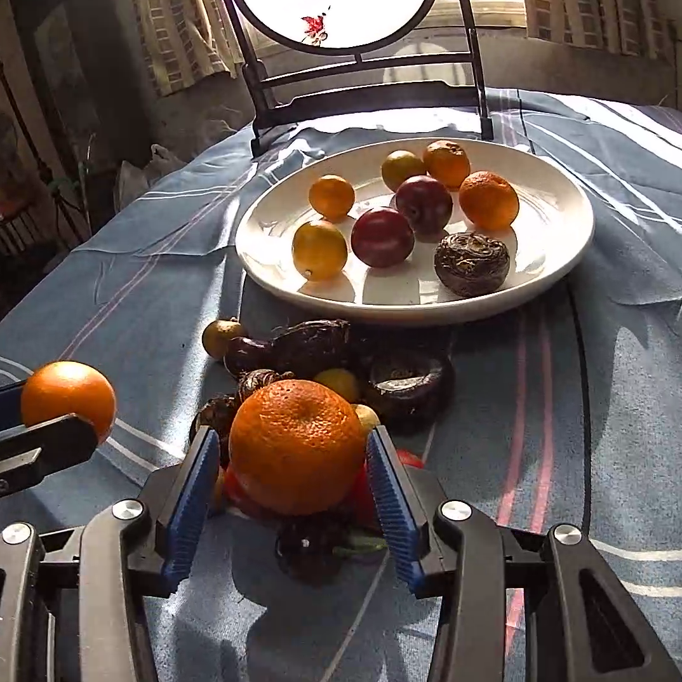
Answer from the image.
**Question:** Exceeds 20 mm in width: the red fruit seen at (381,235)? Return a boolean.
**Answer:** true

**Question:** Depth to the red fruit seen at (381,235), please.
**Answer:** 221 mm

